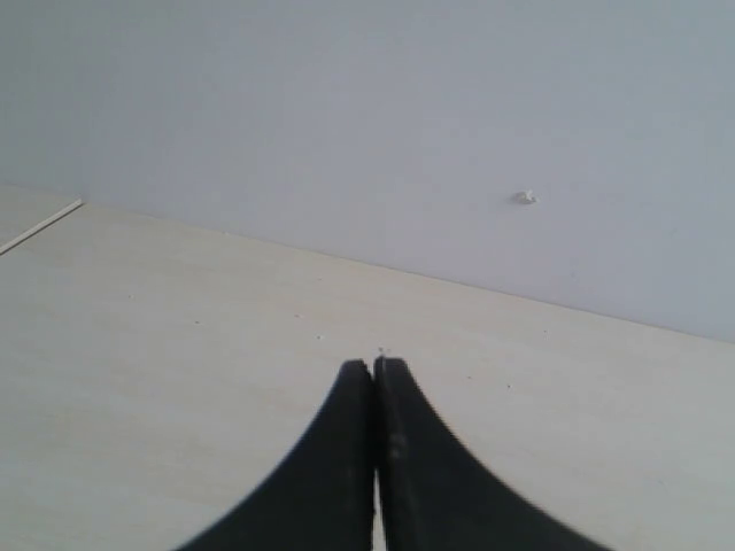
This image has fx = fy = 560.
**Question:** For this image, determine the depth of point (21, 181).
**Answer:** 0.69 metres.

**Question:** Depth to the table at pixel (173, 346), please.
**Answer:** 0.47 metres.

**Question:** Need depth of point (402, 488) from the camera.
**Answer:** 0.07 metres.

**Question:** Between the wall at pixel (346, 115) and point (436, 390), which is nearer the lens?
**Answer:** Point (436, 390).

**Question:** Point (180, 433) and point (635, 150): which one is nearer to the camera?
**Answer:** Point (180, 433).

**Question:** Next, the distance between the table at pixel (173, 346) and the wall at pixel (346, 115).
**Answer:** 0.30 metres.

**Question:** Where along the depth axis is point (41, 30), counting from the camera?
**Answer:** 0.61 metres.

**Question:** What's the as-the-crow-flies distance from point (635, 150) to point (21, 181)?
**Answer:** 0.71 metres.

